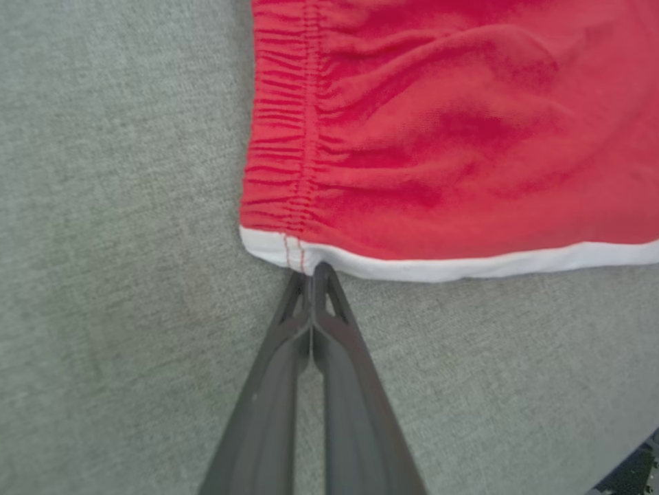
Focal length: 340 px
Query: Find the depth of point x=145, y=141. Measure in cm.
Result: 9.2
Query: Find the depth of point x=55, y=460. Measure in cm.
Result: 7.3
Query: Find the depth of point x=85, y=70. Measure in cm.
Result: 9.2
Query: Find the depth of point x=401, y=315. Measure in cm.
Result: 11.2
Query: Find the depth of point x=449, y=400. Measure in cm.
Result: 11.2
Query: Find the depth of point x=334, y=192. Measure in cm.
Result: 10.3
